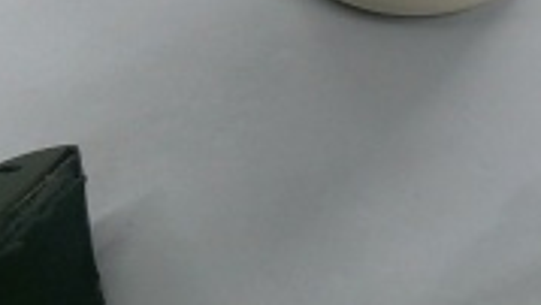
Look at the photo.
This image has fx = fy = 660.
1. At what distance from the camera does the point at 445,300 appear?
9.9 centimeters
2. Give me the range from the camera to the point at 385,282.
10.1 centimeters
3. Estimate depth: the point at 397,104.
11.6 centimeters
